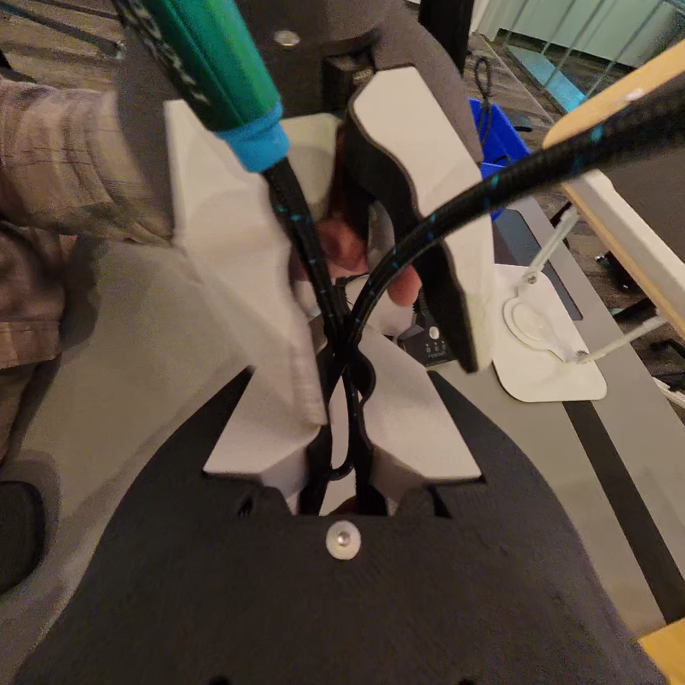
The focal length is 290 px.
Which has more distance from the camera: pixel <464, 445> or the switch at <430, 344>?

the switch at <430, 344>

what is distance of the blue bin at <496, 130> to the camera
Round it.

roughly 52 centimetres

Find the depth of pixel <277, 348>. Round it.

roughly 7 centimetres

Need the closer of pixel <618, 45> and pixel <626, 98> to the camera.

pixel <626, 98>

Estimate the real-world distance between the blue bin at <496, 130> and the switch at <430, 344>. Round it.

roughly 47 centimetres

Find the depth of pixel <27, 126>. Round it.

roughly 19 centimetres

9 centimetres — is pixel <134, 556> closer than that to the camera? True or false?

true

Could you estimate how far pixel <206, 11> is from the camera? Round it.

roughly 4 centimetres

